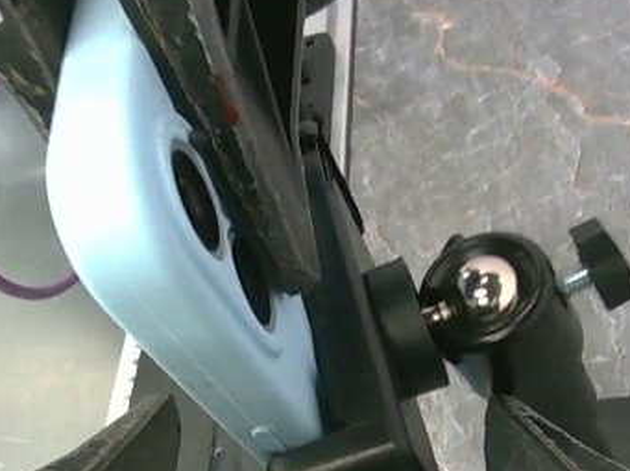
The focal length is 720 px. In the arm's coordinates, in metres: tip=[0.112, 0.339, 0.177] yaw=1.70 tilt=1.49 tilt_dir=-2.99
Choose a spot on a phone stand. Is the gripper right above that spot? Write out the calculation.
Phone stand: at (481, 292)
Going straight down, the gripper lands at: (333, 416)
Error right in the picture: about 0.035 m
Error up in the picture: about 0.012 m
Picture right, in the arm's axes = (cos(yaw), sin(yaw)) = (cos(1.70), sin(1.70)) = (-0.129, 0.992)
Picture up, in the arm's axes = (-sin(yaw), cos(yaw)) = (-0.992, -0.129)
Move = error right * picture right + error up * picture up = 0.035 * (-0.129, 0.992) + 0.012 * (-0.992, -0.129) = (-0.016, 0.033) m
Goal = tip + move = (0.112, 0.339) + (-0.016, 0.033) = (0.096, 0.372) m
Distance to move = sqrt((-0.016)^2 + 0.033^2) = 0.037 m
Lined up (within 0.02 m)? 0.037 >= 0.02, so no
